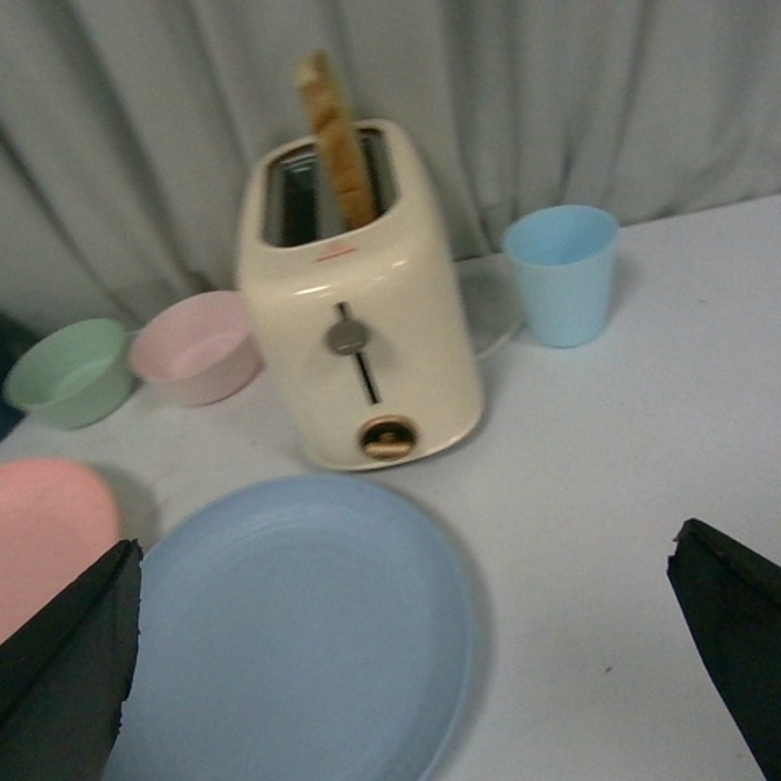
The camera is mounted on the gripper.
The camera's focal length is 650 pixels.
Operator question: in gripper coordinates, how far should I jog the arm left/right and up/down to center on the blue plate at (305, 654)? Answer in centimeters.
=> Left by 2.1 centimeters / down by 24.3 centimeters.
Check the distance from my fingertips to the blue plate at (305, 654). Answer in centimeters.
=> About 29.8 centimeters.
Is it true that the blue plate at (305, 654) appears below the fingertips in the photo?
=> Yes.
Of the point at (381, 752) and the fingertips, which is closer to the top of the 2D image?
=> The fingertips.
